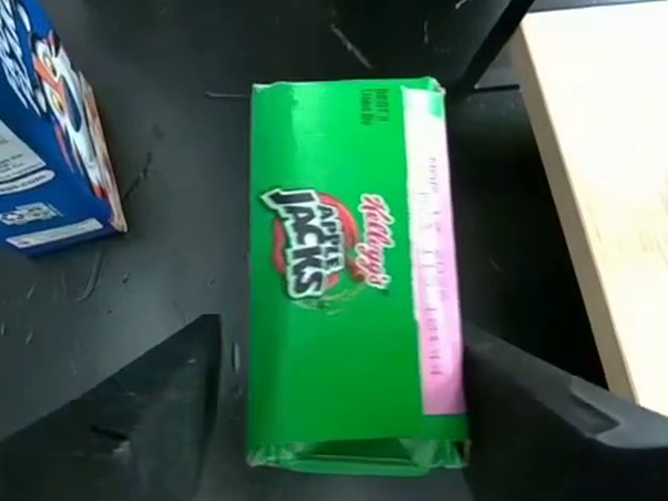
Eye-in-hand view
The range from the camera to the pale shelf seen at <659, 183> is twenty centimetres.
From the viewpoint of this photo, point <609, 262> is eighteen centimetres away.
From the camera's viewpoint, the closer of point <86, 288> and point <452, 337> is point <452, 337>.
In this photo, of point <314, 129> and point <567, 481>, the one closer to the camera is point <567, 481>.
